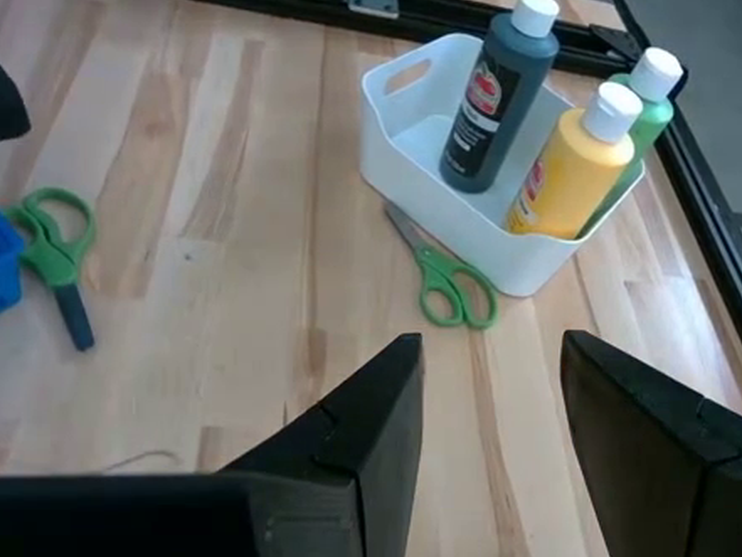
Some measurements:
**Would the yellow bottle located at (586, 153) get closer to the centre if the camera's view shifted right? Answer in JSON.**
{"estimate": "yes"}

**Suppose the green bottle located at (653, 78) and a cup placed at the exact middle of the image trade positions. Which way does the green bottle located at (653, 78) travel, left or right? Answer in JSON.**
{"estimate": "left"}

